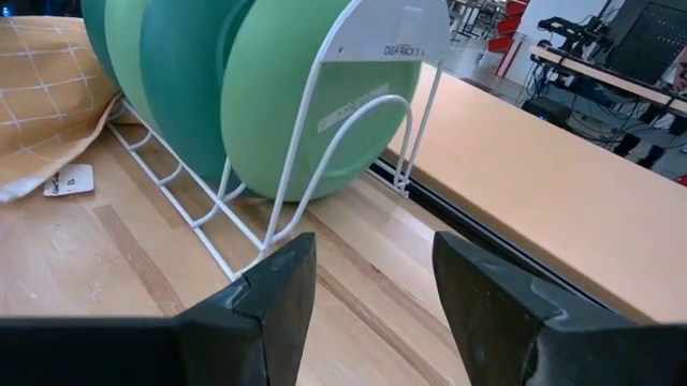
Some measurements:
What's the approach distance from the fingertips to the white rack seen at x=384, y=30 in meters? Answer: ~0.167 m.
is the white rack on the gripper's right side
(yes/no) Answer: Yes.
Determine if the end effector, advanced 0.3 m along its pointing direction, would still be short of the smooth light-green round plate seen at x=282, y=32. (yes/no) Answer: No.
How far must the arm move sideways so the gripper is aligned with the smooth light-green round plate seen at x=282, y=32 in meters? Answer: Left by 0.048 m.
Does the robot need to move its hand up or down, as its camera sees things, to point at the white rack? Answer: Up.
